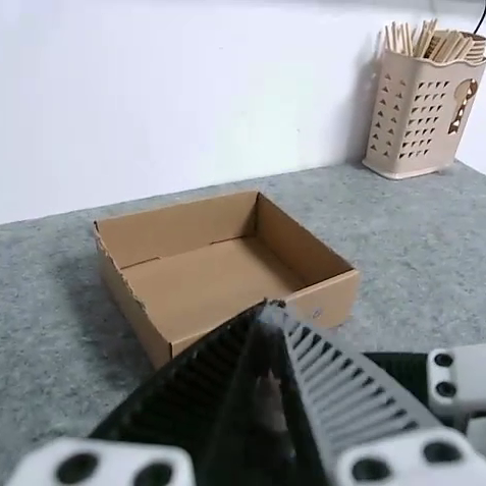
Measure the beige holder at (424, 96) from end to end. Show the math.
Real size ≈ 14.6 cm
Edges: (413, 175), (434, 62)
Size in pixels = sqrt((434 - 413)^2 + (175 - 62)^2) = 115 px
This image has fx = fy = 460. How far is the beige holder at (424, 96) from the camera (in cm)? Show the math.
Depth = focal length * real size / size in pixels = 460 * 14.6 / 115 = 58.4 cm
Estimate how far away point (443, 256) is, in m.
0.464
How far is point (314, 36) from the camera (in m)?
0.522
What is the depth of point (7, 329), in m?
0.319
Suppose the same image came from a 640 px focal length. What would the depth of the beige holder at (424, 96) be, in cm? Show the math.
Depth = focal length * real size / size in pixels = 640 * 14.6 / 115 = 81.3 cm
